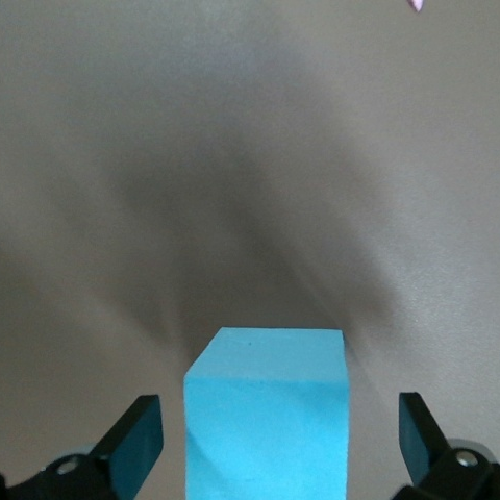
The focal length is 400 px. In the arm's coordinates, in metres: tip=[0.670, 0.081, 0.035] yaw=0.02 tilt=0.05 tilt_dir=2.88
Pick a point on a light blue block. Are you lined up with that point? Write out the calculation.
Light blue block: at (266, 411)
Going straight down, the gripper lands at: (280, 398)
Gap right in the image ≈ -0.003 m
Gap up in the image ≈ 0.005 m, ignoring height (the point only appears below the landing spot because of the viewpoint)
Image right, in the arm's axes = (cos(yaw), sin(yaw)) = (cos(0.02), sin(0.02)) = (1.000, 0.020)
Image up, in the arm's axes = (-sin(yaw), cos(yaw)) = (-0.020, 1.000)
Move = gap right · image right + gap up · image up = -0.003 · (1.000, 0.020) + 0.005 · (-0.020, 1.000) = (-0.003, 0.005) m
Goal = tip + move = (0.670, 0.081) + (-0.003, 0.005) = (0.667, 0.086) m
Length of the move = √((-0.003)² + 0.005²) = 0.006 m
Lined up (within 0.02 m)? 0.006 < 0.02, so yes
